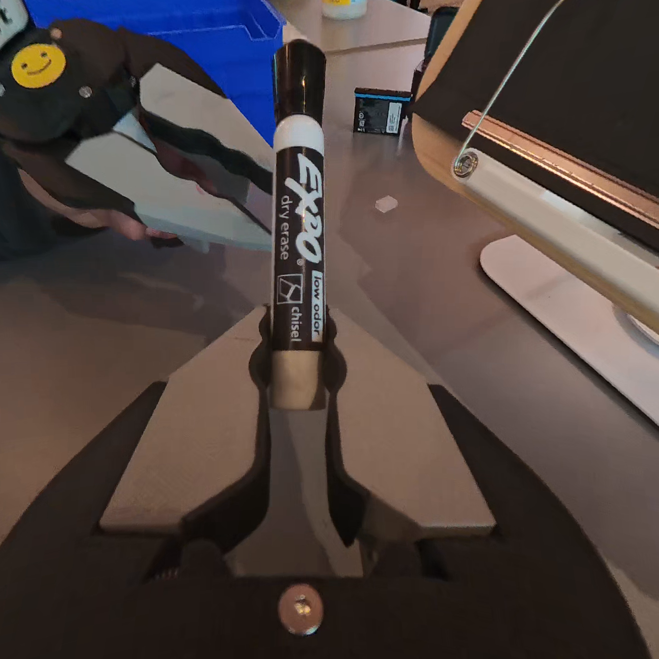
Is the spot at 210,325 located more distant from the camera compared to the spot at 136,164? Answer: Yep.
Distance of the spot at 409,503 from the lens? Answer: The camera sees the spot at 409,503 at a depth of 2.6 inches.
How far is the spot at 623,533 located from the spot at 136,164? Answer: In the real scene, the spot at 623,533 and the spot at 136,164 are separated by 10.5 inches, point to point.
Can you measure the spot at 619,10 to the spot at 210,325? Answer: Measured in 3D, the distance from the spot at 619,10 to the spot at 210,325 is 9.4 inches.
